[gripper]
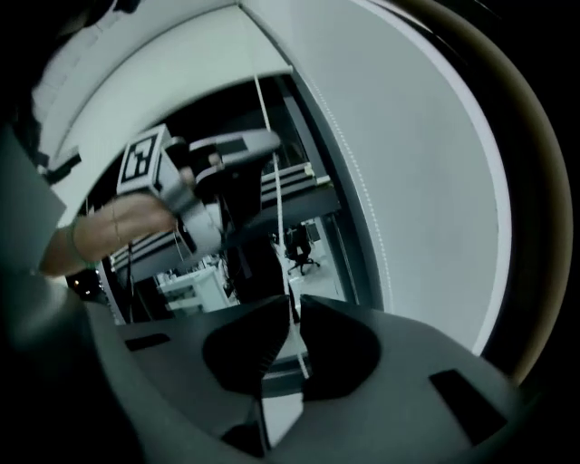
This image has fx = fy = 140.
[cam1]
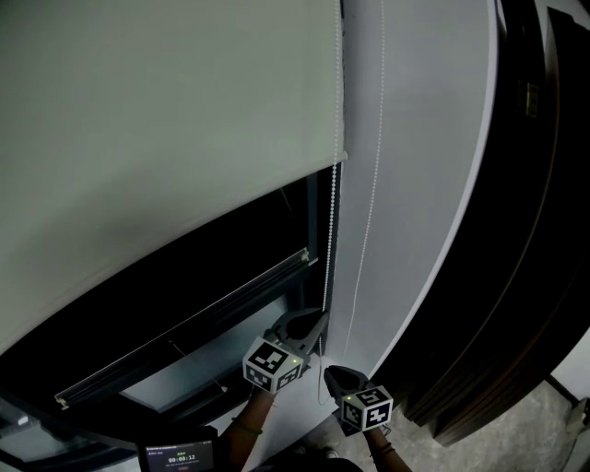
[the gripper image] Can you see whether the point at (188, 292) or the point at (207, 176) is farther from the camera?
the point at (188, 292)
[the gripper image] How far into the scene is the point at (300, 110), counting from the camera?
approximately 12.1 in
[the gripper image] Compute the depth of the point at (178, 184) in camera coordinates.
approximately 4.1 in
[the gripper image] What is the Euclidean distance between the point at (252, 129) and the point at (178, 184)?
approximately 13.2 in
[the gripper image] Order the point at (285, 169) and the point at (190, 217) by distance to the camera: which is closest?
the point at (190, 217)
